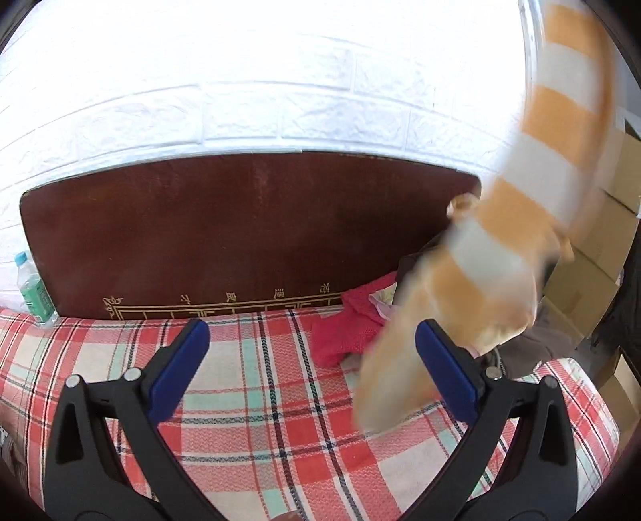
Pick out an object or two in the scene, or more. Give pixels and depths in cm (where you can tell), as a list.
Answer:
- plaid bed cover (248, 420): 22.6 cm
- water bottle (34, 290)
- orange-and-white striped garment (521, 224)
- dark wooden headboard (240, 224): 30.9 cm
- red knit garment (348, 328): 30.8 cm

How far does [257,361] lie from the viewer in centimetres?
29.7

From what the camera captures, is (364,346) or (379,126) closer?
(364,346)

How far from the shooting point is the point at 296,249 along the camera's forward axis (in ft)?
1.158

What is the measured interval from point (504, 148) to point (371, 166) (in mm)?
432

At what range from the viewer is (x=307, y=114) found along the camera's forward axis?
28.8cm

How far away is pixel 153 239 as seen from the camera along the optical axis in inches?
10.85

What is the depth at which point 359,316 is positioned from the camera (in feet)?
1.081

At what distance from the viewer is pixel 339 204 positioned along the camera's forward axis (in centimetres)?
34.0

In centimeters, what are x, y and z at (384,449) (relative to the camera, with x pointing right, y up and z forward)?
(8.0, -21.5, 20.0)

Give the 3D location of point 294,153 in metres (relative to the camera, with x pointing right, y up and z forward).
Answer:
(-0.021, 0.125, 0.289)

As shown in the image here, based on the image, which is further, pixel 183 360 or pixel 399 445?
pixel 399 445

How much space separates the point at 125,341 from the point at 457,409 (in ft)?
1.334

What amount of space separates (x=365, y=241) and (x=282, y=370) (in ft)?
0.750

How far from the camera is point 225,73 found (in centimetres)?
22.7

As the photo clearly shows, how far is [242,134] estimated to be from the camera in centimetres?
27.6

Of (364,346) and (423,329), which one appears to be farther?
(364,346)

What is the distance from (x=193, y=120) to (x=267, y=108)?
0.093 meters
